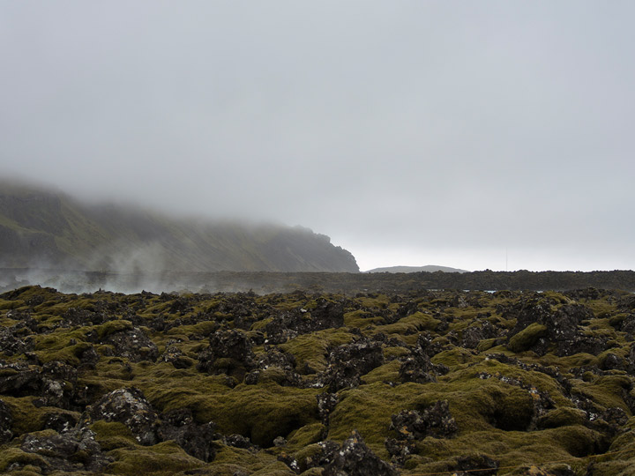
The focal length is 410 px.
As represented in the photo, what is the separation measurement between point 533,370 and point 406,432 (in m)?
7.27

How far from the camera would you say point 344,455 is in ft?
24.9

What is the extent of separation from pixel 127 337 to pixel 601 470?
982 inches

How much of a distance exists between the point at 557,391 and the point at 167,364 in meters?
17.5

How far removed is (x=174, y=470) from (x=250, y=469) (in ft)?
6.07

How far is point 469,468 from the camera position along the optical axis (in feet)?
28.5

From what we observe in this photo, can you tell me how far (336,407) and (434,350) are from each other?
12295mm

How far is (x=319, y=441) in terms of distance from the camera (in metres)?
12.5

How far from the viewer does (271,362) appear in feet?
66.0

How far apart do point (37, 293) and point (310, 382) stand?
55776mm

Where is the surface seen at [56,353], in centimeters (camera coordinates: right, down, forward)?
(-1296, 572, 2039)

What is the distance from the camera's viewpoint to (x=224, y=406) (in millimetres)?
15438

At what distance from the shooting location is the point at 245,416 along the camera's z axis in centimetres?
1486

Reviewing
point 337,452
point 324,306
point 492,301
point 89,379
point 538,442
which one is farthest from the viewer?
point 492,301

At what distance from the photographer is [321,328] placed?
1320 inches

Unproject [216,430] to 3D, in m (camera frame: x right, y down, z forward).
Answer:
(-3.54, 6.75, 14.38)

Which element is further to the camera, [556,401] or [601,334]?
[601,334]

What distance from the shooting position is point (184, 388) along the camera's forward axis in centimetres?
1684

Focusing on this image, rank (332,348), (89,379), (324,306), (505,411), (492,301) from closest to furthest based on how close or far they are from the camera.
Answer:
(505,411)
(89,379)
(332,348)
(324,306)
(492,301)

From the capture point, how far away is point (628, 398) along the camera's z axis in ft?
47.3

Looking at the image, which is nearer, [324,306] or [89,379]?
[89,379]

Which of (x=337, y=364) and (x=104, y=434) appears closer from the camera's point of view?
(x=104, y=434)

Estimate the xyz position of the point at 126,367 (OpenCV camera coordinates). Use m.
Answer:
(-9.66, 6.54, 20.75)
